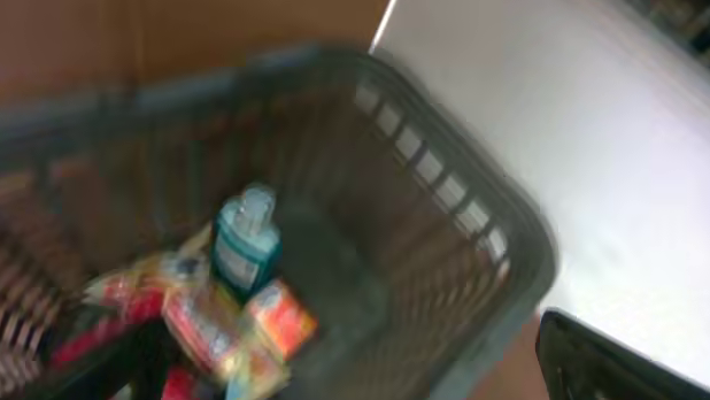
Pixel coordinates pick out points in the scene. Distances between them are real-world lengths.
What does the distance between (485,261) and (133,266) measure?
1.181 ft

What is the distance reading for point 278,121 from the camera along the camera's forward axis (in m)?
0.376

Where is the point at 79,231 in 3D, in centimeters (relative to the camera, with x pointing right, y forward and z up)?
(-22.6, 30.5, -2.6)

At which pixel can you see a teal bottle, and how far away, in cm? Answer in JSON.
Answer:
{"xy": [244, 243], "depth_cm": 35.7}

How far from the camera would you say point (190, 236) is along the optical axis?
415 millimetres

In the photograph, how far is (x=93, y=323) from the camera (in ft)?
1.230

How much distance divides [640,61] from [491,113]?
20.3 cm

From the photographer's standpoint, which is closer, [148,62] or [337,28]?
[148,62]

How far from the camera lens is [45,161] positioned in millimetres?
246

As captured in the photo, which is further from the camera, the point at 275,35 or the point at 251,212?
the point at 275,35

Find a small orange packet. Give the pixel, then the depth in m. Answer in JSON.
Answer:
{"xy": [285, 318], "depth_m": 0.431}

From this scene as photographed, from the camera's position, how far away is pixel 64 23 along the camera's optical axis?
0.307 m

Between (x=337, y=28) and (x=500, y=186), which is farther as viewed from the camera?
(x=337, y=28)

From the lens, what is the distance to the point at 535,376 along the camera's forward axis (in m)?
0.589

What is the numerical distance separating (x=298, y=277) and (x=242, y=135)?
0.216 m

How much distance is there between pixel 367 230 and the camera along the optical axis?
0.494 m

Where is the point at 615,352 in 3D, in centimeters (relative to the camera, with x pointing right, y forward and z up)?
(4.9, 6.9, -2.9)

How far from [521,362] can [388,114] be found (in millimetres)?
462

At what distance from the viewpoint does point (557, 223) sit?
0.580 meters
